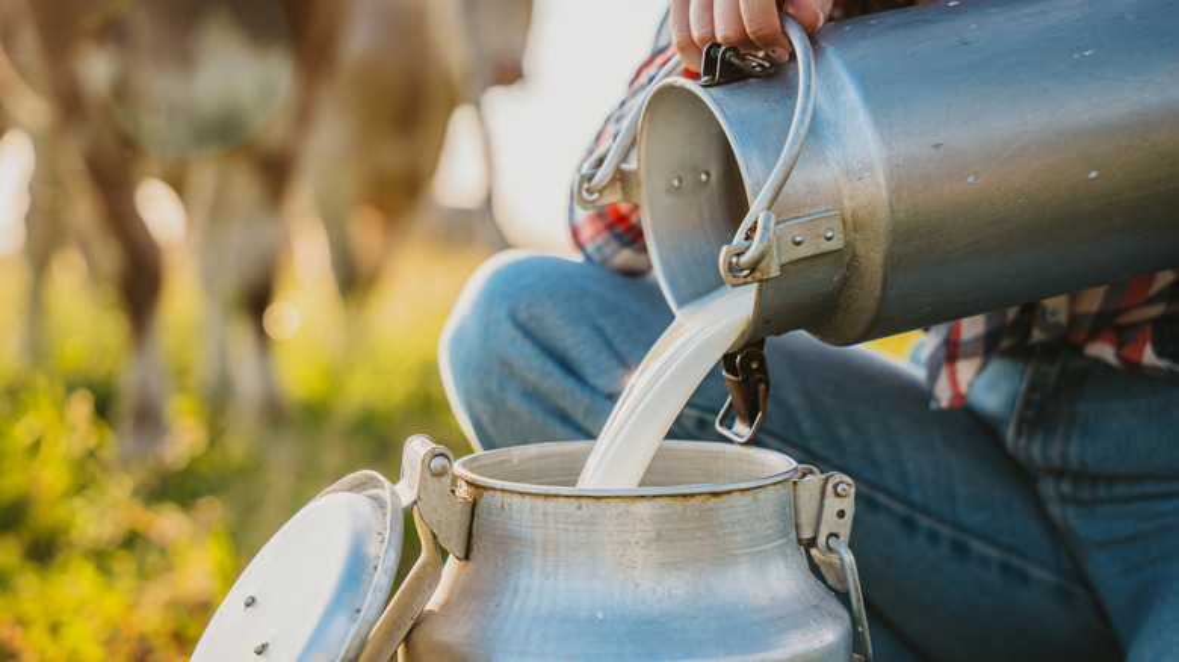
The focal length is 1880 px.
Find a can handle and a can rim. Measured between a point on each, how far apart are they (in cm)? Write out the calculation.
Can handle: pixel (782, 171), depth ≈ 96.7 cm
Can rim: pixel (581, 449), depth ≈ 112.5 cm
Difference across the image ≈ 18.6 cm
Depth difference = 112.5 − 96.7 = 15.8 cm
Distance = √(difference across the image² + depth difference²) = √(18.6² + 15.8²) = 24.4 cm
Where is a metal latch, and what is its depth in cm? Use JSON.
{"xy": [782, 245], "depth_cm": 99.1}
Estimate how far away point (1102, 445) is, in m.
1.170
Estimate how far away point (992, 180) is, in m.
1.029
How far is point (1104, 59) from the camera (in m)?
1.054
